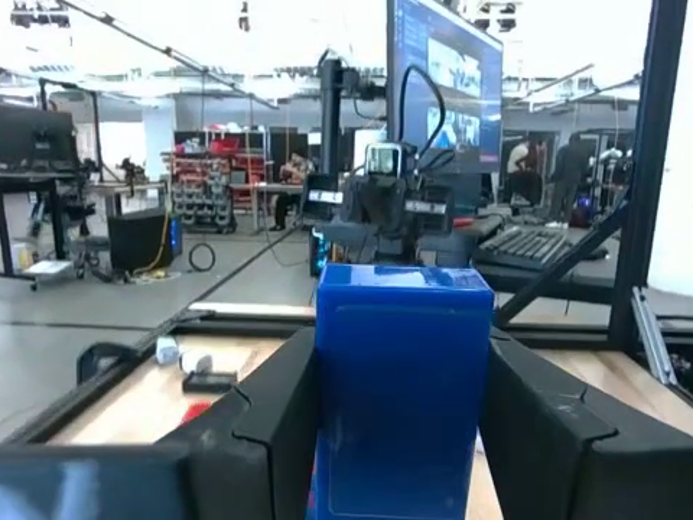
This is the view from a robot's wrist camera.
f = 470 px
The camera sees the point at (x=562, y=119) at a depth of 4.68m.
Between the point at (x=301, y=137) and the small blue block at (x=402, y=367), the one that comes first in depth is the small blue block at (x=402, y=367).
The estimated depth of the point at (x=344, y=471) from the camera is 0.10m.
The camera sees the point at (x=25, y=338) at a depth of 2.70m.
